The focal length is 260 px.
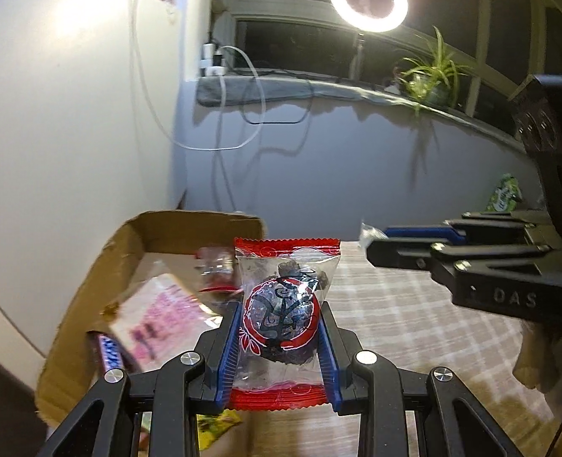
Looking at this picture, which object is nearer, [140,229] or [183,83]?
[140,229]

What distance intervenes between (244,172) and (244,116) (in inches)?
6.40

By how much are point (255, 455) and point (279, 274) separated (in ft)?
0.501

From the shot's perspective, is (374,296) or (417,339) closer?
(417,339)

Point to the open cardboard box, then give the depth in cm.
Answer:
(123, 257), 25.8 cm

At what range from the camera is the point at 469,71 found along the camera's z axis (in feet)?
3.722

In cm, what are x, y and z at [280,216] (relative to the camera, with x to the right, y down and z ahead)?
(-0.1, -3.7, 81.8)

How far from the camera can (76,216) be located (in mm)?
233

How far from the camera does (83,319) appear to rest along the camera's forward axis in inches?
6.85

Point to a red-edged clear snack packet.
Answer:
(281, 321)

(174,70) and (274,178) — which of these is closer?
(174,70)

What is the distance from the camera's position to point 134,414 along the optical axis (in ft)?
0.188

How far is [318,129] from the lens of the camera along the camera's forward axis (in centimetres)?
66.5

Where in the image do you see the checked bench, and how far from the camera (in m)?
[410,325], 0.257 m

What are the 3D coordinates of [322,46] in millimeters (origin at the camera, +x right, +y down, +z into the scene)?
(221, -979, 1131)

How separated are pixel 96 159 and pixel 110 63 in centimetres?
13.8

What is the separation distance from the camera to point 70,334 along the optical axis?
15.2cm

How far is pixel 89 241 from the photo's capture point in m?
0.262

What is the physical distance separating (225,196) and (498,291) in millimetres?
750

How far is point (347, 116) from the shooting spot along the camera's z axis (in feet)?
2.118
